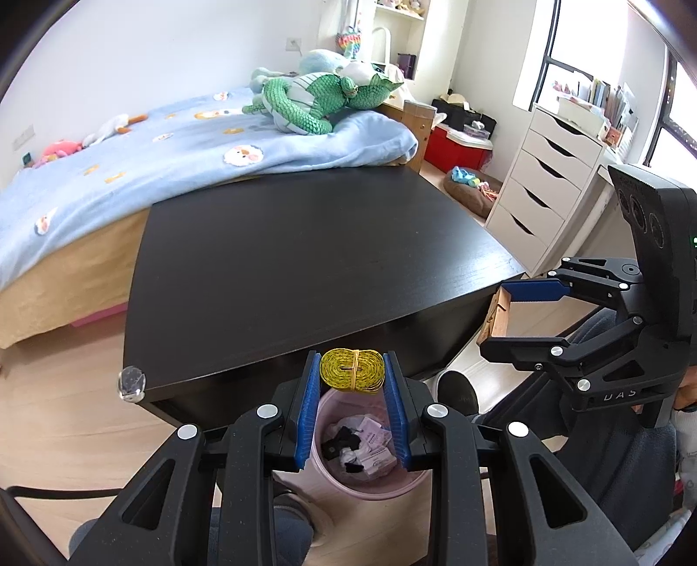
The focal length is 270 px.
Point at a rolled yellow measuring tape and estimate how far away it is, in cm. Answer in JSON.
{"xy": [352, 369], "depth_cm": 11.5}
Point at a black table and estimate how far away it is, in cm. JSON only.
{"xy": [305, 270], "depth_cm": 32.6}
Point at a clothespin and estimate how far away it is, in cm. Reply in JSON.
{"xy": [497, 320], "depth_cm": 15.6}
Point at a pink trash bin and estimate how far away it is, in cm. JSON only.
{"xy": [370, 483], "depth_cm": 44.0}
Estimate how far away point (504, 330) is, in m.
0.152
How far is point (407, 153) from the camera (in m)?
0.572
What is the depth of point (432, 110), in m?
0.524
